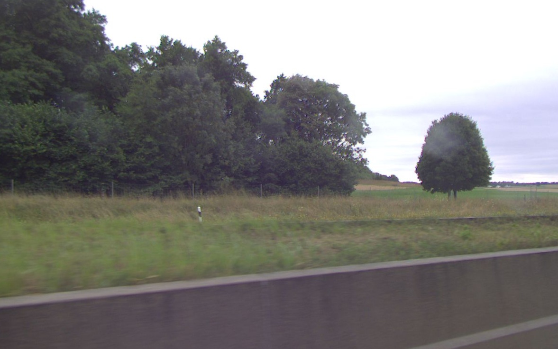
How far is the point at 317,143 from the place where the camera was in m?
45.9

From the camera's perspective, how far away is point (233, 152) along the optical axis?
4002cm

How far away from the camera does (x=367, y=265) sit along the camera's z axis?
143 inches

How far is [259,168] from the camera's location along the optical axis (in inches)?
1752

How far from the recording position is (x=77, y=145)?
3273 centimetres

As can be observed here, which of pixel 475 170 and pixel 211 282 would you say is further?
pixel 475 170

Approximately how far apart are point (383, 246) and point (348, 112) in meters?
51.2

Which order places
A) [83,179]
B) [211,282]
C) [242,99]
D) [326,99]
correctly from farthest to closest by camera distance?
[326,99] → [242,99] → [83,179] → [211,282]

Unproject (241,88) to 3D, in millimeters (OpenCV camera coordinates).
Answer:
(-4473, -9622, 54865)

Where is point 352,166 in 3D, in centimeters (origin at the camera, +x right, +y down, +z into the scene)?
(761, -81, 4944)

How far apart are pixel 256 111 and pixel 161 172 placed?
16.6m

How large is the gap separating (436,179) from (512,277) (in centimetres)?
4951

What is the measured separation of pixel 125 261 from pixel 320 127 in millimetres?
50366

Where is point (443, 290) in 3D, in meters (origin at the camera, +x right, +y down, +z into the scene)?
(1.35, 0.92, 3.91)

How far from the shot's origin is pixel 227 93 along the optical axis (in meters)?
47.7

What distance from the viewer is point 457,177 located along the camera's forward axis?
163 ft

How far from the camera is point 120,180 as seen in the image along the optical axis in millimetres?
34471

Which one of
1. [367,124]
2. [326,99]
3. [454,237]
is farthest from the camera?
[367,124]

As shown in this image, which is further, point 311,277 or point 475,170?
point 475,170

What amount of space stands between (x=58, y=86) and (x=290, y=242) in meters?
41.8

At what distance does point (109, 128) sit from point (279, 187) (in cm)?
1686

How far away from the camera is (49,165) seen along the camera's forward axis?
31.8 meters

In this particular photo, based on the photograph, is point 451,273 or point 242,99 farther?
point 242,99
